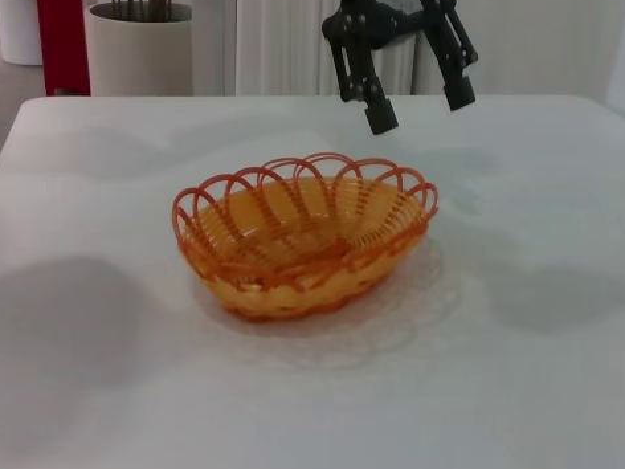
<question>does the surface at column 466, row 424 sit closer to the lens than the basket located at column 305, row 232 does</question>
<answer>yes</answer>
